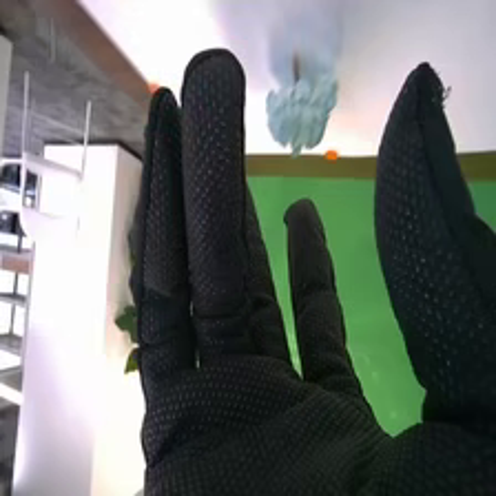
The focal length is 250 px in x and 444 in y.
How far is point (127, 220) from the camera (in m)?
2.73
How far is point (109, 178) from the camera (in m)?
2.63
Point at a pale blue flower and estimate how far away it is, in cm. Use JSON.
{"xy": [300, 109], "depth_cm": 14.6}
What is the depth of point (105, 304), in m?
2.52
